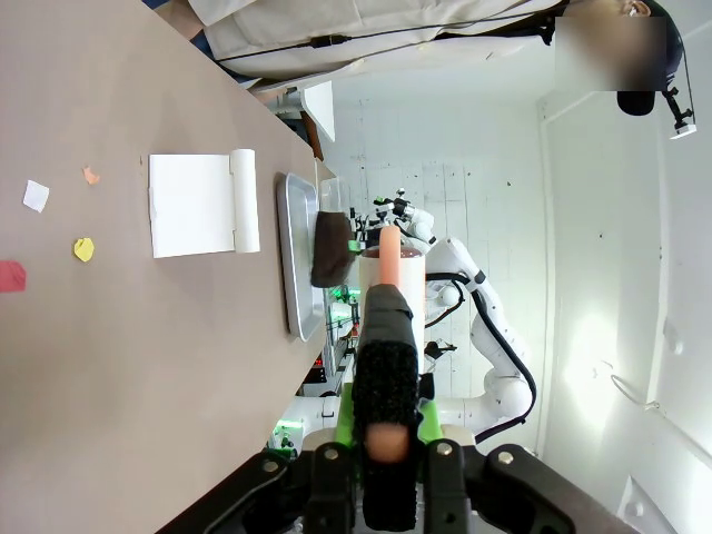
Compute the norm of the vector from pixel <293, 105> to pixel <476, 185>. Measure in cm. Roughly 279.4 centimetres.
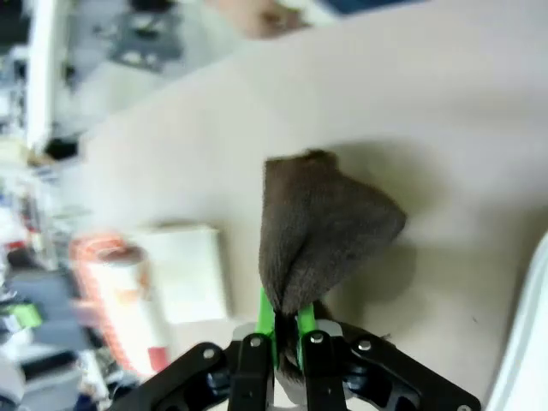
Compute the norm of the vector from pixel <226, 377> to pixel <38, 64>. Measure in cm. Roughly 166.6 centimetres.
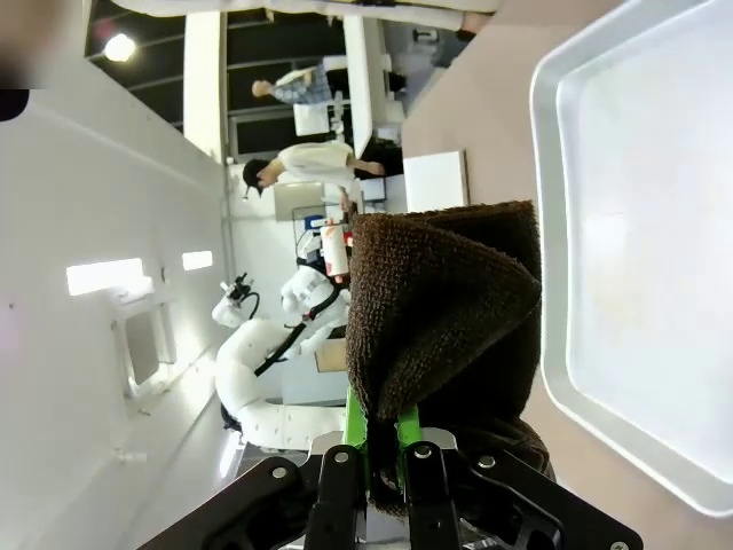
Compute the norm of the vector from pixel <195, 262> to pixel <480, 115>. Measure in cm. Roughly 407.0 centimetres.
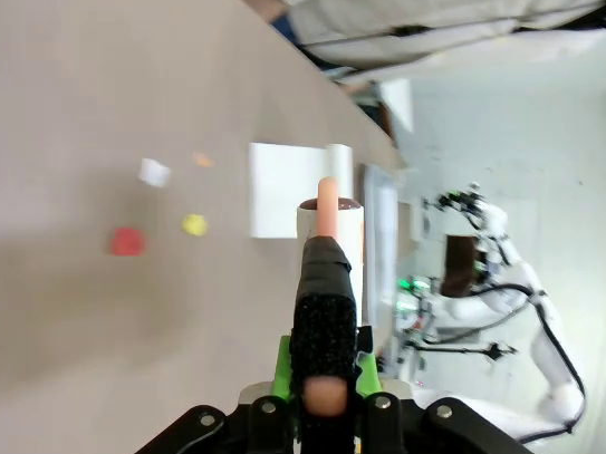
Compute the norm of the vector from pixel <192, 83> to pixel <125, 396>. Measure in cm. Roughly 26.2 centimetres.
